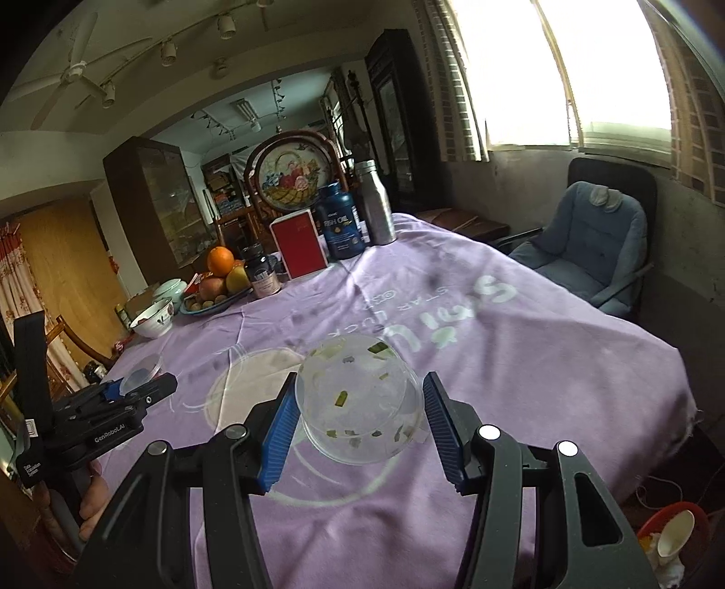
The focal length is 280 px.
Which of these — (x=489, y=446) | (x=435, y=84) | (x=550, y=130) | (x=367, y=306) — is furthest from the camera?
(x=435, y=84)

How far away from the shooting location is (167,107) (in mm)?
1512

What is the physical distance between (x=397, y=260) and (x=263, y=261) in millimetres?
282

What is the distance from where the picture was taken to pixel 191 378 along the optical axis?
1.234ft

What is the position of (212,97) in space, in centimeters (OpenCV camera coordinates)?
(-135.8, -188.2, 166.5)

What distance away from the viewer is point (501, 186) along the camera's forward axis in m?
1.256

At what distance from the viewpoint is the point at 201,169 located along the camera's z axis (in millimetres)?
4053

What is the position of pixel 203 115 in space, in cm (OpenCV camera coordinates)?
(-203.3, -243.8, 244.7)

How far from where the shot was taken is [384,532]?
142 mm

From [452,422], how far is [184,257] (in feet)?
9.448

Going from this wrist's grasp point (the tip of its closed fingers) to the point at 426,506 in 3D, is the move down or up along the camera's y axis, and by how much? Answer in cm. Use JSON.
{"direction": "down", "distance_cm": 9.9}

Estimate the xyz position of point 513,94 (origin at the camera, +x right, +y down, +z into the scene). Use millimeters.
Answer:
(655, -944, 817)

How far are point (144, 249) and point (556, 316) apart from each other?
2831 mm

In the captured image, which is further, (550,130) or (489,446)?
(550,130)

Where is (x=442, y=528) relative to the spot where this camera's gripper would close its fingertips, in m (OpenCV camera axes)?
(0.050, 0.106, 0.004)

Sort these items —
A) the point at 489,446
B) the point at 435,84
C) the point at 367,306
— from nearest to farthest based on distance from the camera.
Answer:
the point at 489,446, the point at 367,306, the point at 435,84

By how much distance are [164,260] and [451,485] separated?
106.74 inches

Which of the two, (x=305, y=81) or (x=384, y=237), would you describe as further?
(x=305, y=81)

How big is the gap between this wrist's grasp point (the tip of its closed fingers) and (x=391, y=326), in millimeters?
242

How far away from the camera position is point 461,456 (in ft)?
0.219

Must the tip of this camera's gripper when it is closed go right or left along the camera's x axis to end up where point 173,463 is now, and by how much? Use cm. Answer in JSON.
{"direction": "left", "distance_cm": 5.8}

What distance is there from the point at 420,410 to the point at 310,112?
522.9cm

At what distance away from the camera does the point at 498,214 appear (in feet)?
4.521

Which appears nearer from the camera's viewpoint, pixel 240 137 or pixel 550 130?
pixel 550 130

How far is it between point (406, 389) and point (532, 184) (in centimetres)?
134.2

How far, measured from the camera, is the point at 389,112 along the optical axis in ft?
5.634

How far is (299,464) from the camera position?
0.219m
